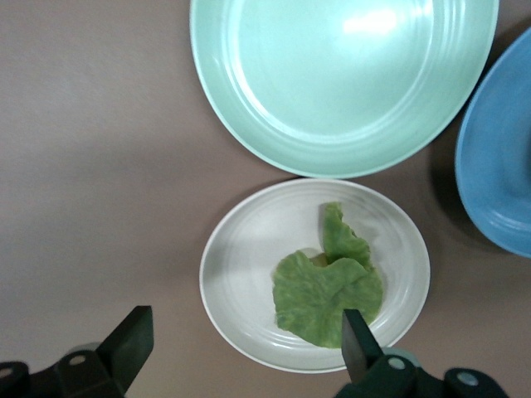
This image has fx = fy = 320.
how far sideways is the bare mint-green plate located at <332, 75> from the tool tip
0.058m to the right.
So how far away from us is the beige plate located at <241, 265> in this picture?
0.297m.
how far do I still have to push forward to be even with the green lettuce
0.119m.
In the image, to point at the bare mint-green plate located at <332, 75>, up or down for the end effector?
Up.
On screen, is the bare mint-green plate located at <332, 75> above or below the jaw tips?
Above.
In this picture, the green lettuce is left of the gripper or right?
Right.
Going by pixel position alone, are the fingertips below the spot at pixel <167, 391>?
No.
